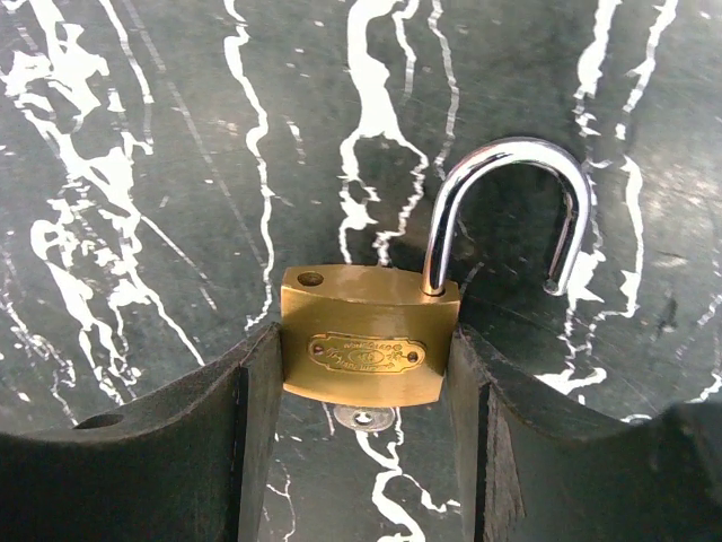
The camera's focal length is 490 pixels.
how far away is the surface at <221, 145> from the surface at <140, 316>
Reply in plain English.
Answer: Somewhere around 4 inches.
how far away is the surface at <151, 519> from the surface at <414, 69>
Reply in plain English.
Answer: Somewhere around 4 inches.
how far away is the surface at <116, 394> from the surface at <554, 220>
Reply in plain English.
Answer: Somewhere around 9 inches.
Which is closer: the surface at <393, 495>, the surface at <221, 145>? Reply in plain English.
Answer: It's the surface at <221, 145>.
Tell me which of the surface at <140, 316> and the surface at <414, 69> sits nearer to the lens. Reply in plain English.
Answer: Should be the surface at <414, 69>.
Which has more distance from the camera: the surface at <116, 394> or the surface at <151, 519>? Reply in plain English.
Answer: The surface at <116, 394> is deeper.
